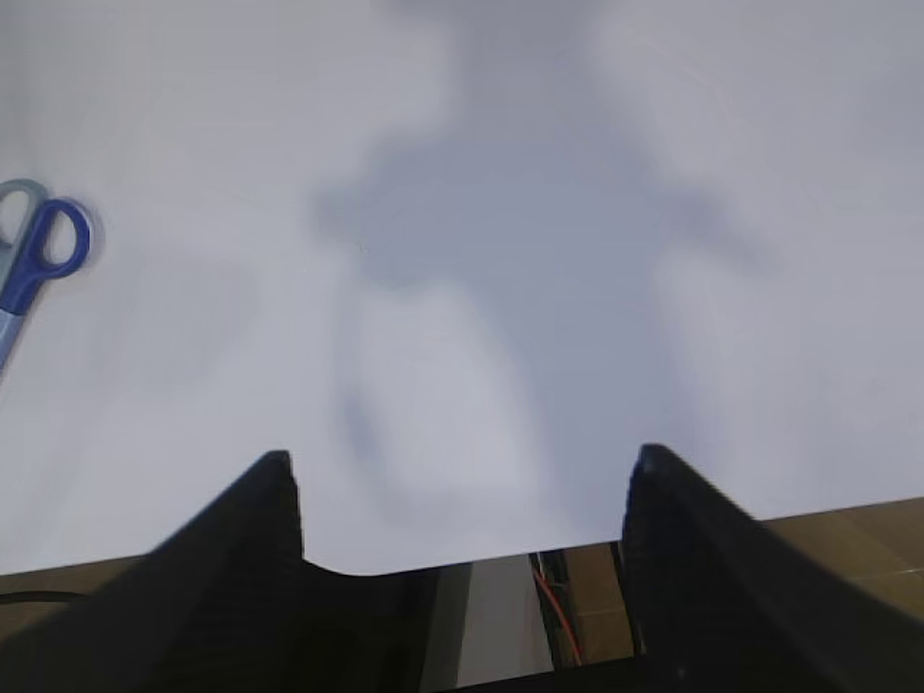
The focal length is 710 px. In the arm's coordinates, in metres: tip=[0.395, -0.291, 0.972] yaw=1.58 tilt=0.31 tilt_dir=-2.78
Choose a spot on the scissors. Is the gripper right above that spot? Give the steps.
Scissors: at (26, 267)
Where the gripper would land: (497, 322)
Offset right in the image ≈ -0.205 m
Offset up in the image ≈ 0.021 m
Image right, in the arm's axes = (cos(yaw), sin(yaw)) = (cos(1.58), sin(1.58)) = (-0.009, 1.000)
Image up, in the arm's axes = (-sin(yaw), cos(yaw)) = (-1.000, -0.009)
Move = offset right × image right + offset up × image up = -0.205 × (-0.009, 1.000) + 0.021 × (-1.000, -0.009) = (-0.019, -0.205) m
New position = tip + move = (0.395, -0.291) + (-0.019, -0.205) = (0.376, -0.496) m
Length of the move = √((-0.019)² + (-0.205)²) = 0.206 m
Lined up (within 0.02 m)? 0.206 ≥ 0.02, so no
